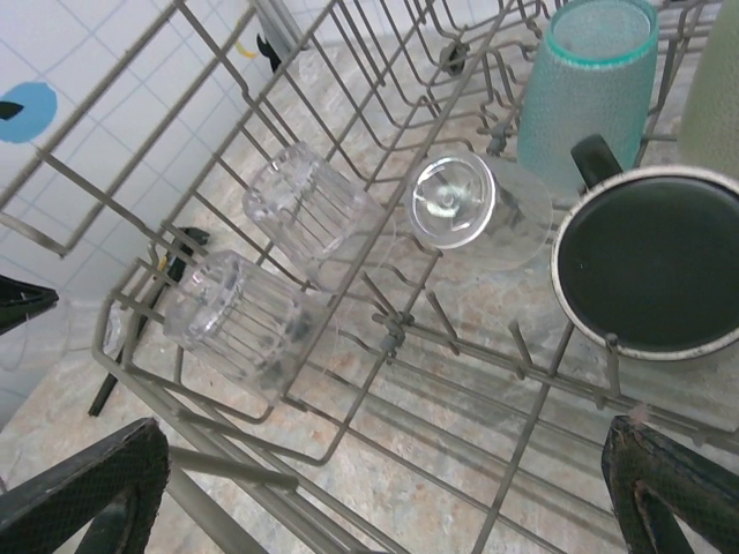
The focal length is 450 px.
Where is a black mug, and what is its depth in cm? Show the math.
Position in the image: (644, 253)
Opposite edges: (644, 167), (644, 359)
Apparent size = 359 - 167 = 192 px
True size: about 7.9 cm
Distance = focal length * true size / apparent size = 450 * 7.9 / 192 = 18.5 cm
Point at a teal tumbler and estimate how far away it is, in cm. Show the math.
Position in the image: (591, 81)
Opposite edges: (528, 85), (648, 107)
Apparent size = sqrt((648 - 528)^2 + (107 - 85)^2) = 122 px
True size: about 6.7 cm
Distance = focal length * true size / apparent size = 450 * 6.7 / 122 = 24.7 cm
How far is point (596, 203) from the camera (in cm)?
19.6
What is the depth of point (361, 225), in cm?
32.7
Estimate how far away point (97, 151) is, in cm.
60.0
